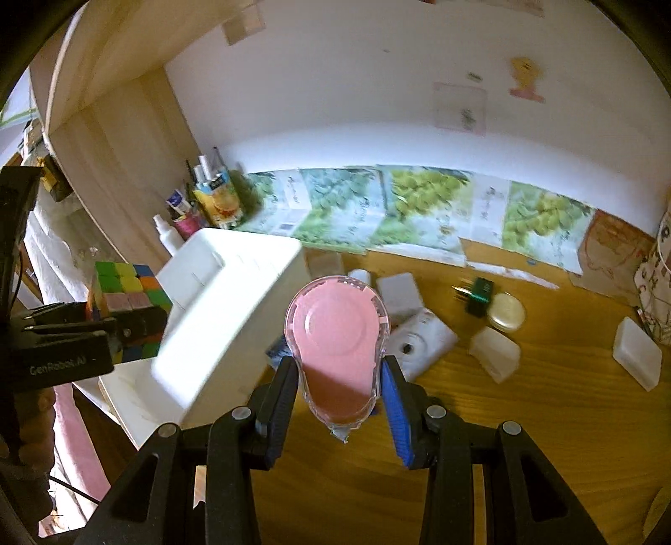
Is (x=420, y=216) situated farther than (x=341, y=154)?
Yes

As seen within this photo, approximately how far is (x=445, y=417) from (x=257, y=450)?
58 millimetres

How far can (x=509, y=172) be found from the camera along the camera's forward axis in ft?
0.918

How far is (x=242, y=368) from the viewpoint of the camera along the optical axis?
0.856 ft

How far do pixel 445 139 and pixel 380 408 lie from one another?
0.355 meters

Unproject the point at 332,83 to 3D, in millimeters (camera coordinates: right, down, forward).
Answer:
(-11, -310, 283)

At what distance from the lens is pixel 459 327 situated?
28.5 cm

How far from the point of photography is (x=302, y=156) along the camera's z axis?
1.350 ft

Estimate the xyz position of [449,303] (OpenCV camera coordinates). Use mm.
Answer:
(140, 9, 309)

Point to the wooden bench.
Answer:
[559,433]

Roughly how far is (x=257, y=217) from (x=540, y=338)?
0.570 meters

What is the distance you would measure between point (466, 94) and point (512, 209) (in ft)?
0.619

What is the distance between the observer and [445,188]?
35.5 centimetres

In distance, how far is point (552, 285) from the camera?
28.4 centimetres

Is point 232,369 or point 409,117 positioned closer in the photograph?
point 232,369

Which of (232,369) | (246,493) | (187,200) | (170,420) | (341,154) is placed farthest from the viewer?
(187,200)

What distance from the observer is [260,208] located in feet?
1.843

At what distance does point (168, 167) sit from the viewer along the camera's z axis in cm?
41.8

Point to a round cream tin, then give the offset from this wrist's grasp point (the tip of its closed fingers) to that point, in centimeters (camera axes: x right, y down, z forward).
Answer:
(508,315), offset (19.9, -1.4, 13.2)
